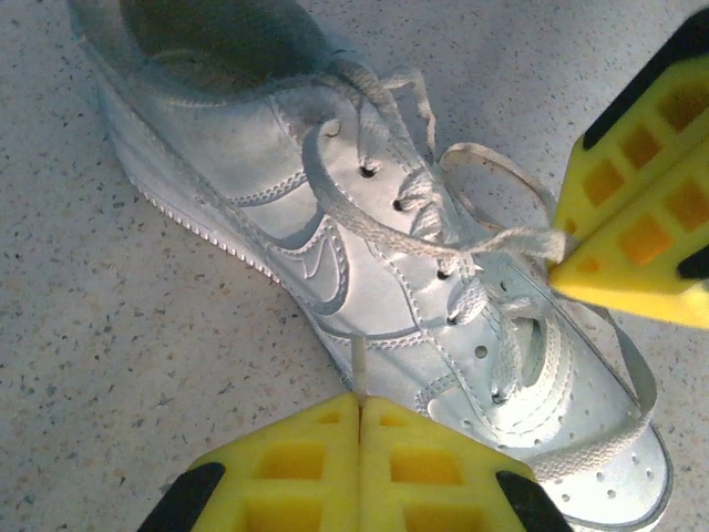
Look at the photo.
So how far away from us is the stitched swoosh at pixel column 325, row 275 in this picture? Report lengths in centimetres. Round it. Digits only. 13
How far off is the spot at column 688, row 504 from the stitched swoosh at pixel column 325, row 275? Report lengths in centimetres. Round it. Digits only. 21
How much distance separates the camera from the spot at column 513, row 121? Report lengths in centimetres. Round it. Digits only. 27
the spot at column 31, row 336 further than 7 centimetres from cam Yep.
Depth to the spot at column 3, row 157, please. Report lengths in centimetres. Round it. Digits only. 20
